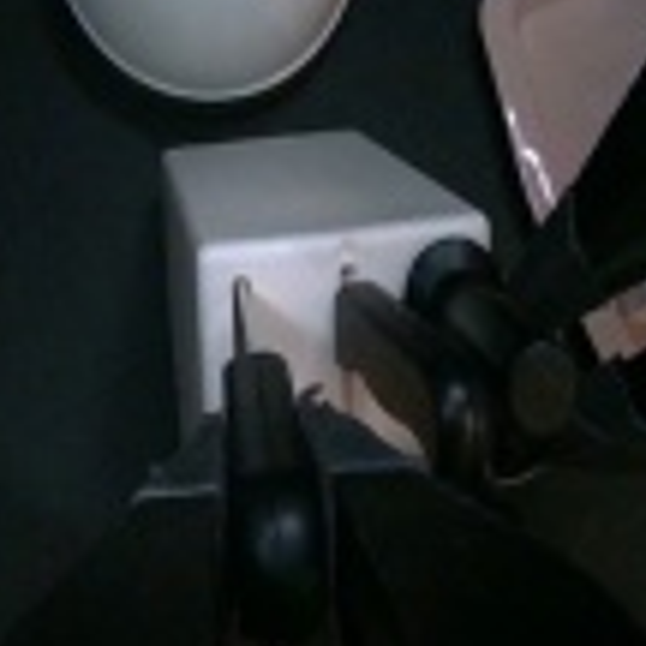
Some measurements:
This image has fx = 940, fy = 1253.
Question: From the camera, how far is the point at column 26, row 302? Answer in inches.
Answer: Around 13.6 in.

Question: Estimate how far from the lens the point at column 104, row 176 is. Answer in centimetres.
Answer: Around 36.0 cm.

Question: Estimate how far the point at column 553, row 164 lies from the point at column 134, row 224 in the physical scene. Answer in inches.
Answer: Around 6.6 in.

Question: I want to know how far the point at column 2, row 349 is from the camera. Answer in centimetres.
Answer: Around 34.1 cm.

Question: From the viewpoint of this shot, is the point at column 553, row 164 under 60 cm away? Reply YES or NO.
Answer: YES.

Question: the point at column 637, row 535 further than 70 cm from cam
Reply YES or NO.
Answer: NO.

